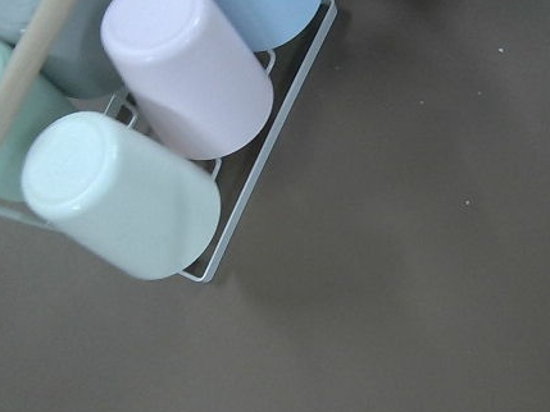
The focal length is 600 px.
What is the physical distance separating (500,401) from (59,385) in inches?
11.95

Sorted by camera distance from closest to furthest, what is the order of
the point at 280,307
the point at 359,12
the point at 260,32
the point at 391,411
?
1. the point at 260,32
2. the point at 391,411
3. the point at 280,307
4. the point at 359,12

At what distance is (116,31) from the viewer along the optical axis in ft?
0.95

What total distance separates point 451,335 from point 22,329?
31.1cm

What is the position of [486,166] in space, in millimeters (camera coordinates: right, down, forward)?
(141, -26, 389)

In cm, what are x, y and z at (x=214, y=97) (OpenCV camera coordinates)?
(-3.1, -5.7, 31.3)

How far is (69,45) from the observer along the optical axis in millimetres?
335

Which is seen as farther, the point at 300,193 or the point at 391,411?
the point at 300,193

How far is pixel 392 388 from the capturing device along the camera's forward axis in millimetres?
379

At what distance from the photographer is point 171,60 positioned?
0.29 meters

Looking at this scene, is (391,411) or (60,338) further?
(60,338)

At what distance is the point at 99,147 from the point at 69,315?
0.21 m

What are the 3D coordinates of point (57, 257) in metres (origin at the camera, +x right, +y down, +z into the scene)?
(-0.164, 0.039, 0.462)

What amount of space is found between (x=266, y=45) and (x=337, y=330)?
0.19 metres

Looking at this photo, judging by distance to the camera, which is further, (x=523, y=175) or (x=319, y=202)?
(x=319, y=202)

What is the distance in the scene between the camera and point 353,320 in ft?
1.29

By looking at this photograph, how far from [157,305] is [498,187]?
0.820 ft

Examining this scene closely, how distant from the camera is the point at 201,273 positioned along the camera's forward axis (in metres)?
0.43

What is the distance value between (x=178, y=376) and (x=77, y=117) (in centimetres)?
20.7

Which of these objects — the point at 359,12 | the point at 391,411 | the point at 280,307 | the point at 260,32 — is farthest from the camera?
the point at 359,12

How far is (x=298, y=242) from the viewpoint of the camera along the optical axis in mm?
414

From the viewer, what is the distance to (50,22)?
0.944 ft

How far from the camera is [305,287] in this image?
407mm
